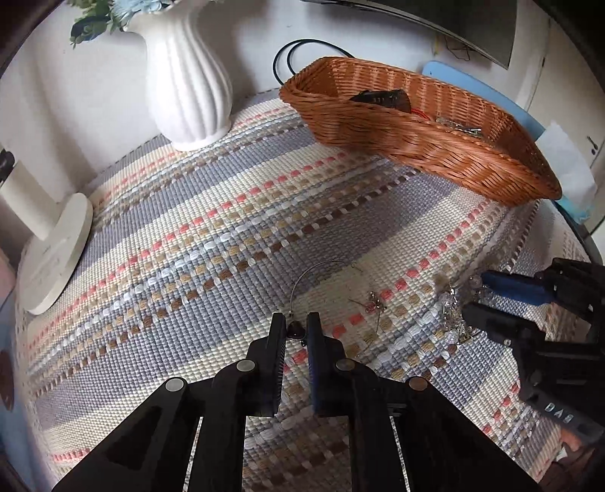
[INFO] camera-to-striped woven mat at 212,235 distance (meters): 0.163
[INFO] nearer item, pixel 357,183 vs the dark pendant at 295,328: dark pendant at 295,328
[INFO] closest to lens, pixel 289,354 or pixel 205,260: pixel 289,354
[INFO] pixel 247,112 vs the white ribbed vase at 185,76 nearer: white ribbed vase at 185,76
